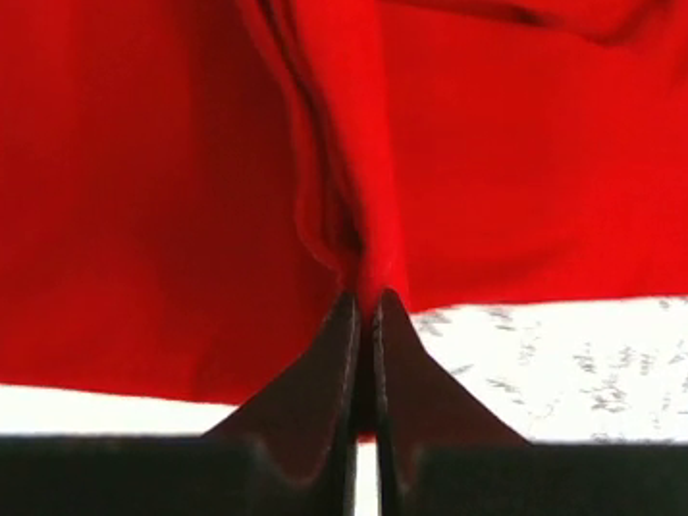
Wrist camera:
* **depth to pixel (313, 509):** 1.8in
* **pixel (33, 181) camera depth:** 8.3in
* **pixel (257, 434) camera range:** 3.2in
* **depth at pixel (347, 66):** 6.8in
